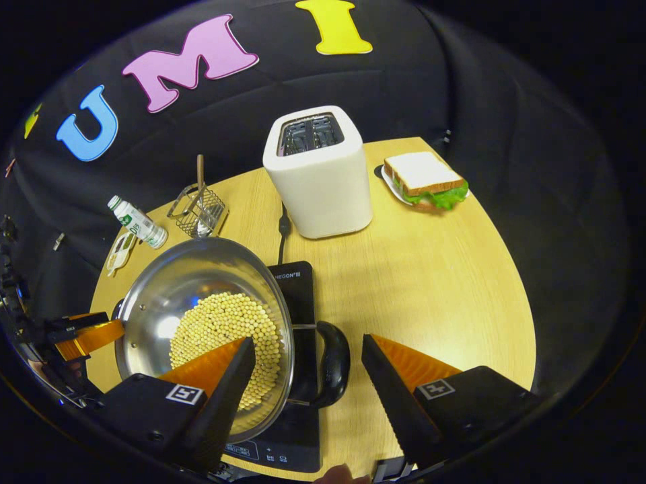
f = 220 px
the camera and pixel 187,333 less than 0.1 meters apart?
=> No
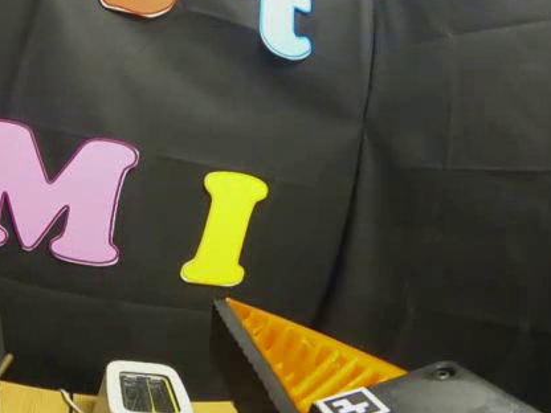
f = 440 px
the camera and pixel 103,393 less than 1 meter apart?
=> Yes
